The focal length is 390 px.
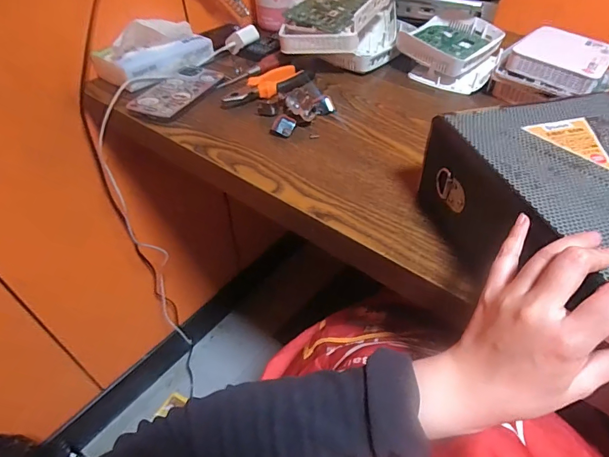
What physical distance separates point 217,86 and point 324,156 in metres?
0.211

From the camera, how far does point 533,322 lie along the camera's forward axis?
20.5 cm

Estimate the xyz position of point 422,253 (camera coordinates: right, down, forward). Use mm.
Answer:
(113, 24, 360)

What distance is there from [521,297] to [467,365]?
55mm

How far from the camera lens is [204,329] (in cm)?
109.3

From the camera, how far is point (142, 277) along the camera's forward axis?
34.20 inches

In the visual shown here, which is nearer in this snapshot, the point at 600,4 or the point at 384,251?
the point at 384,251

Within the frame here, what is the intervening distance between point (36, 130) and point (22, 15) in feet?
0.439

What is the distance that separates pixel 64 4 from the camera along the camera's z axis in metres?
0.528

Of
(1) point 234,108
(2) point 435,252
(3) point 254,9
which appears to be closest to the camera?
(2) point 435,252

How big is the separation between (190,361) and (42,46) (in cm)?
79.4

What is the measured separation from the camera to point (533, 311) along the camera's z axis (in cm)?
20.7

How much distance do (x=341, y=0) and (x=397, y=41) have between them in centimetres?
11.1

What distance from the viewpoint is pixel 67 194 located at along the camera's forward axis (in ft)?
2.072

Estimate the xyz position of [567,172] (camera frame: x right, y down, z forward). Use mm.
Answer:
(208, -44, 290)

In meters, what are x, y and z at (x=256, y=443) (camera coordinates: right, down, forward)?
(-0.029, 0.136, 0.251)

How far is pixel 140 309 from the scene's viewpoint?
919 millimetres

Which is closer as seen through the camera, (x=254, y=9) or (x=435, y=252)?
(x=435, y=252)

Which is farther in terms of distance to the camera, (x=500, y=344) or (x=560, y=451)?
(x=560, y=451)

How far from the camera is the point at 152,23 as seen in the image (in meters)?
0.530

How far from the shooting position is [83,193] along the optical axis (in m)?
0.658

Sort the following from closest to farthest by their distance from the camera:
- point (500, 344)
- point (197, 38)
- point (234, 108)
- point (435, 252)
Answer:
point (500, 344) → point (435, 252) → point (234, 108) → point (197, 38)

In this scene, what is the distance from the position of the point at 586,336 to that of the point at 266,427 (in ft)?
0.643
